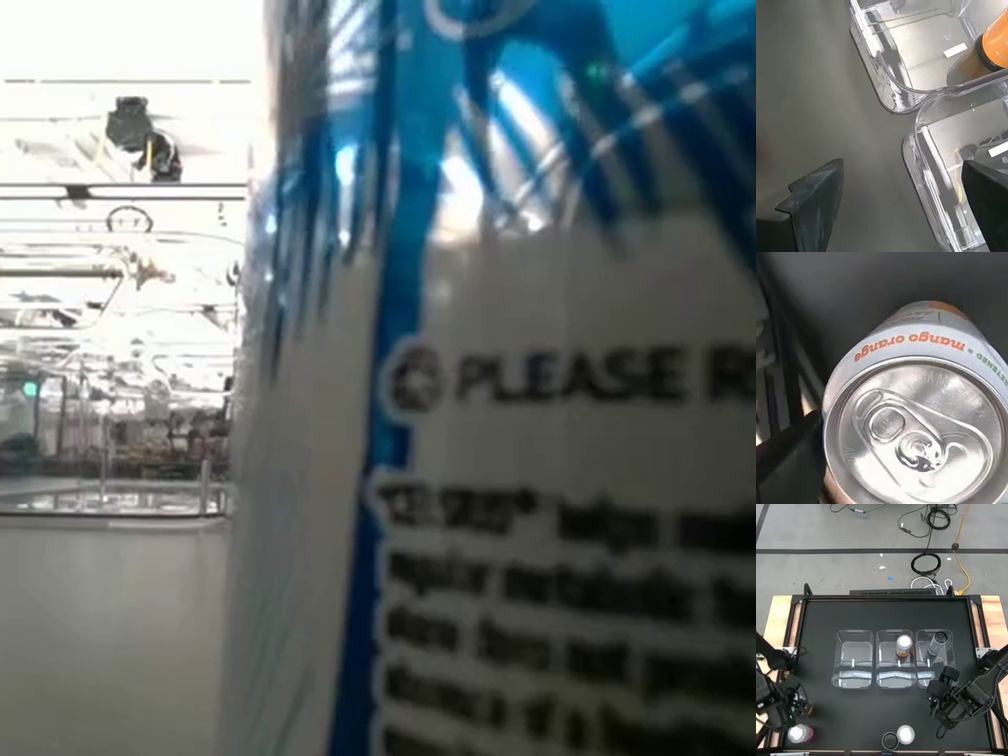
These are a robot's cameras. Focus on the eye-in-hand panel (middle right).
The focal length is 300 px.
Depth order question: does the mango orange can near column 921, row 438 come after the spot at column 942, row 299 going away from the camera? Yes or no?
No.

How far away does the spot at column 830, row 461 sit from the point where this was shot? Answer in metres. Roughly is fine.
Its depth is about 0.10 metres.

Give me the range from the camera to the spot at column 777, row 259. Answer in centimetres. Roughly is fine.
Maybe 24 centimetres.

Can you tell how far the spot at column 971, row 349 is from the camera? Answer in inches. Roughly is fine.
Close to 3 inches.

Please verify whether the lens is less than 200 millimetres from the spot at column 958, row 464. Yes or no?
Yes.

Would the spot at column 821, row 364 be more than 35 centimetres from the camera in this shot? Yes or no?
No.

